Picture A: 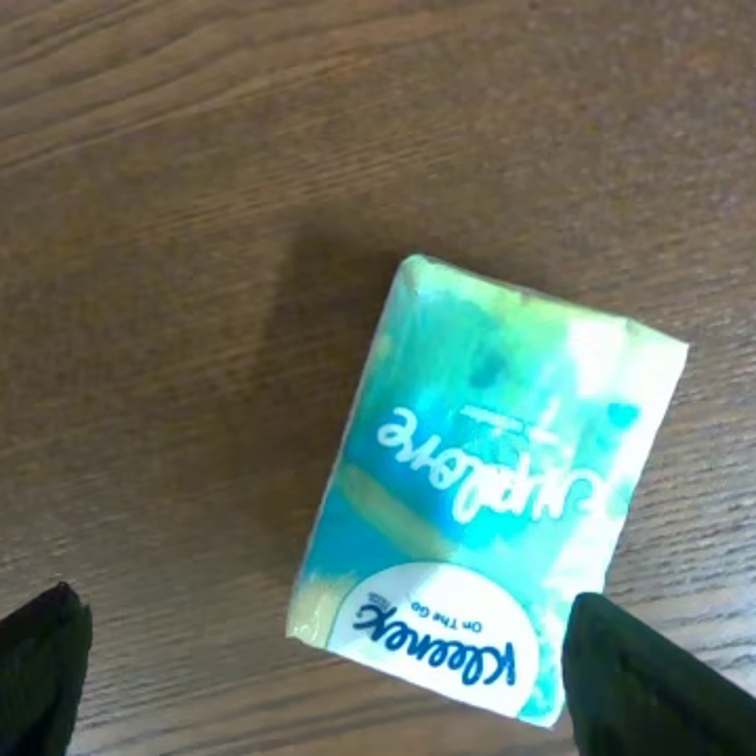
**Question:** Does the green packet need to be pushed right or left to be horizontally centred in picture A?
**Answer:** left

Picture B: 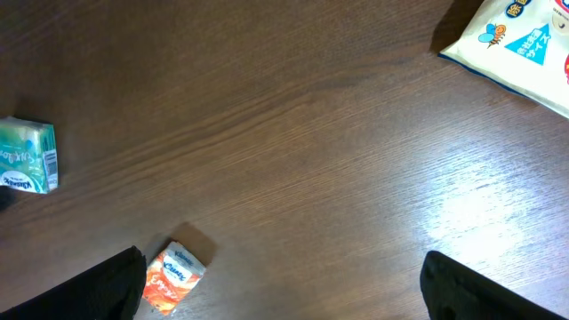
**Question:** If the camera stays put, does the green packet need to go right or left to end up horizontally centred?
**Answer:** right

